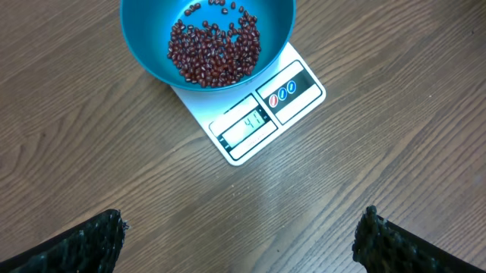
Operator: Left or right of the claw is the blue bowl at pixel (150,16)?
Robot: left
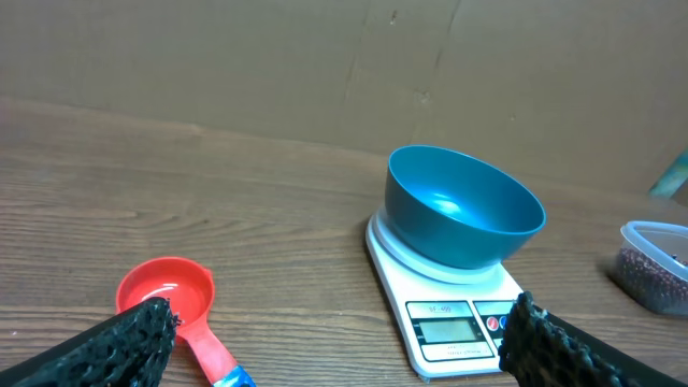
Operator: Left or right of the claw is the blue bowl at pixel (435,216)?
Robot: right
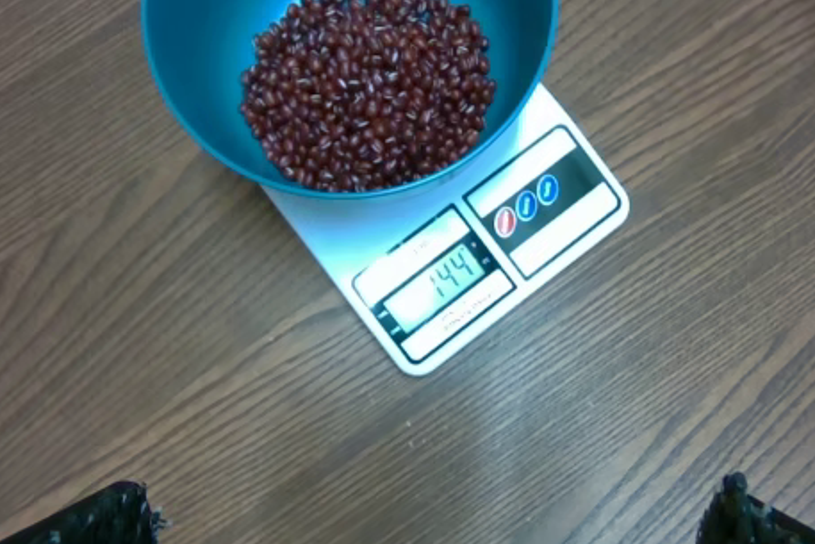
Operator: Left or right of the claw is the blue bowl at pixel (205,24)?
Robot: left
